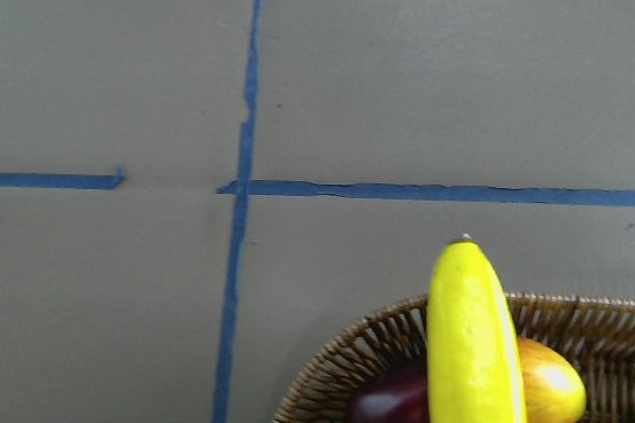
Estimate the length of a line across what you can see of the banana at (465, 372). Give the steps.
Real span ≈ 3.9 cm
Opposite edges: (429, 377), (519, 367)
Span in pixels = √((519 - 429)² + (377 - 367)²) = 91 px
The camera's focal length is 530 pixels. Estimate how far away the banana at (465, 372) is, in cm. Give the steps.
Depth = focal length · real span / span in pixels = 530 · 3.9 / 91 = 22.7 cm
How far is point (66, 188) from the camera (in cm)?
37.8
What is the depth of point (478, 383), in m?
0.227
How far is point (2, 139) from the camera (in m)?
0.391
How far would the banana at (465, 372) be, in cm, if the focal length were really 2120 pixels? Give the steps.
Depth = focal length · real span / span in pixels = 2120 · 3.9 / 91 = 90.9 cm
